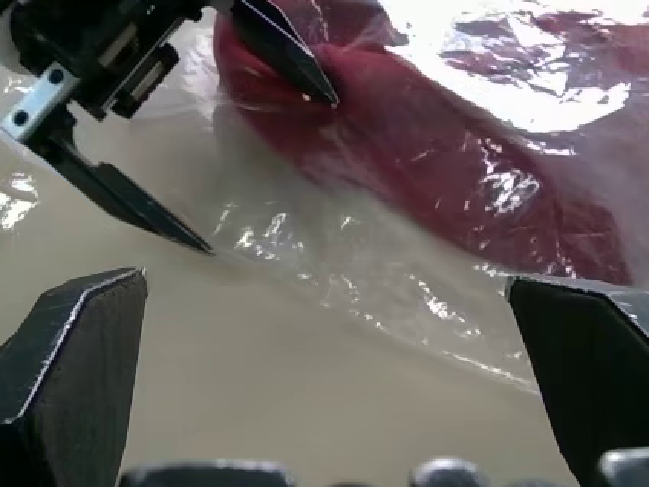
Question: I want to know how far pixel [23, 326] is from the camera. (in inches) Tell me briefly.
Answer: About 2.7 in from the camera.

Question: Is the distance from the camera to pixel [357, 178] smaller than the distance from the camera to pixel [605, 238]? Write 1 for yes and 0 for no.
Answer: 0

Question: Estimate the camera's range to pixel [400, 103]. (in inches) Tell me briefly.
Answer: The camera is 8.8 in from pixel [400, 103].

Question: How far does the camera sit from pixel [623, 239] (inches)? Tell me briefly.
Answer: 7.5 in, roughly.

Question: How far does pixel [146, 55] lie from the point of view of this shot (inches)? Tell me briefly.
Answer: 9.1 in or so.

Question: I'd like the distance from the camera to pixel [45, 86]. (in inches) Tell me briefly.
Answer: Estimated at 8.0 in.

